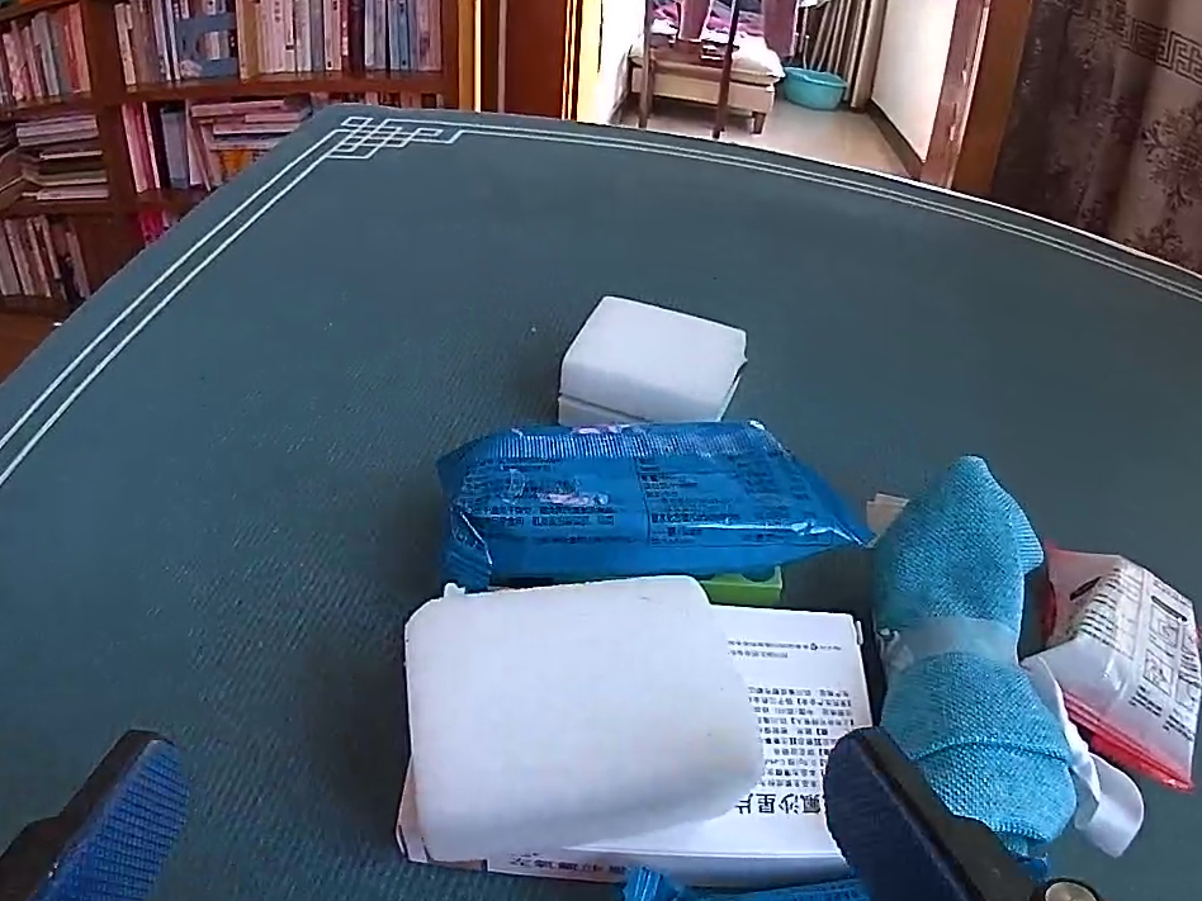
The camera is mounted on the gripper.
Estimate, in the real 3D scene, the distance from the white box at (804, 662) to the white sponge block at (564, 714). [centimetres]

Roughly 6.9 centimetres.

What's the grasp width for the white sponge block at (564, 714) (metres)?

Close to 0.060 metres.

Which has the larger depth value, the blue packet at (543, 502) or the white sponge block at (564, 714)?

It's the blue packet.

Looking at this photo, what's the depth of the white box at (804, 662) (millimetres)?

The white box at (804, 662) sits about 168 millimetres away.

